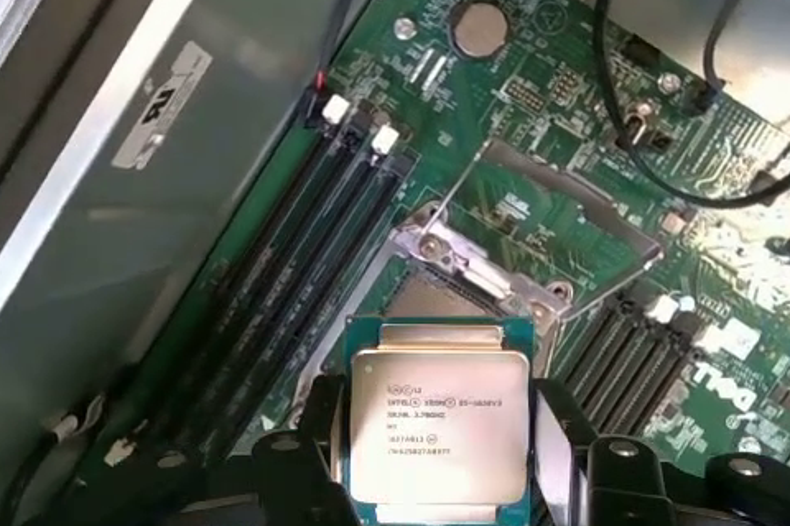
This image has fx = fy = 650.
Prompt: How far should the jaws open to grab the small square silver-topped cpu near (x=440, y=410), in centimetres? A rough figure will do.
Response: Approx. 4 centimetres.

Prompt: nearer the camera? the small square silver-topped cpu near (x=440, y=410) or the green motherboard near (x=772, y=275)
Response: The small square silver-topped cpu.

